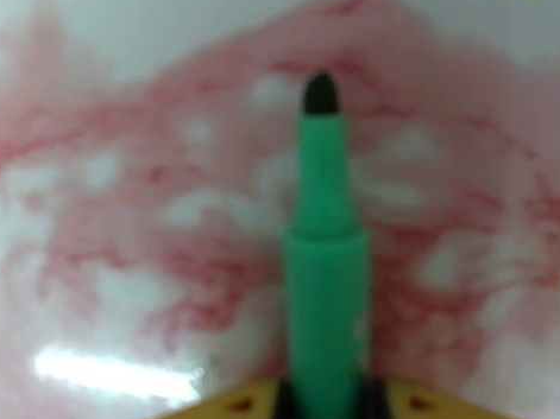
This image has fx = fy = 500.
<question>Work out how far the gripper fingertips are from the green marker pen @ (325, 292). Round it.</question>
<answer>Approx. 0.03 metres.</answer>
